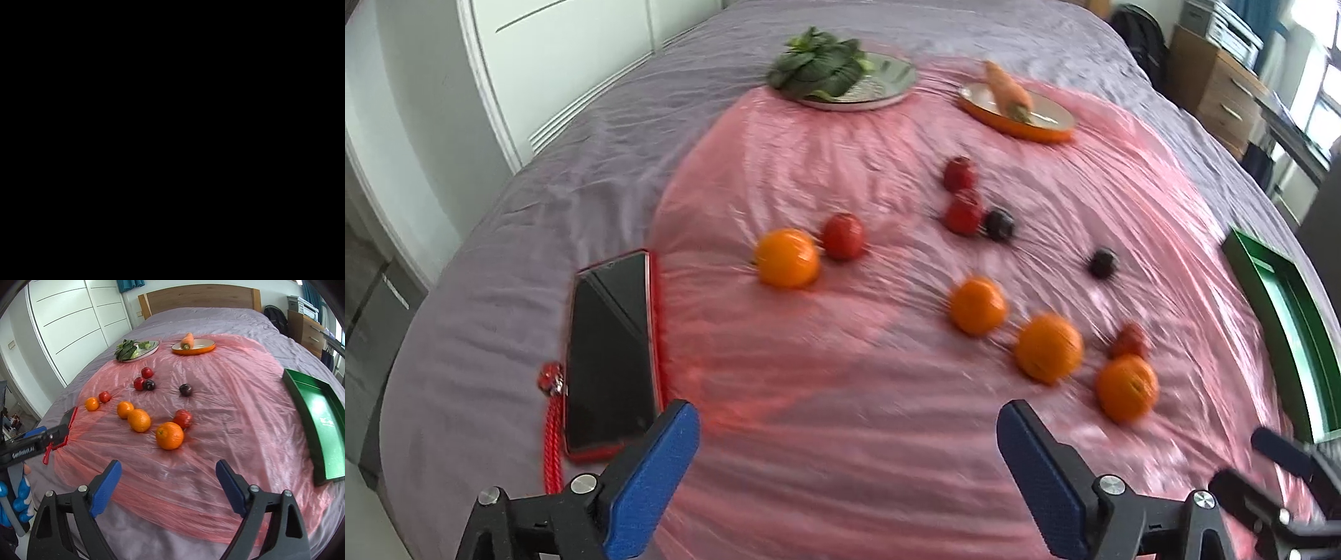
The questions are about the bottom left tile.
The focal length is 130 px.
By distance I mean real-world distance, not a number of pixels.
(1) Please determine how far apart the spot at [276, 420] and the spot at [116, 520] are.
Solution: 301 mm
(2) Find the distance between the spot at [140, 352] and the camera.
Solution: 562 mm
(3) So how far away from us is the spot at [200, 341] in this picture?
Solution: 467 mm
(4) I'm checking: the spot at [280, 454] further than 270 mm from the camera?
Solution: no
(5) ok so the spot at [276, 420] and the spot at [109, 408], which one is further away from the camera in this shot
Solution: the spot at [109, 408]
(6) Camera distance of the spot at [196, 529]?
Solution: 116 mm
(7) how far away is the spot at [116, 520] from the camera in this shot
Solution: 139 mm
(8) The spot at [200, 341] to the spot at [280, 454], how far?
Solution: 511 mm
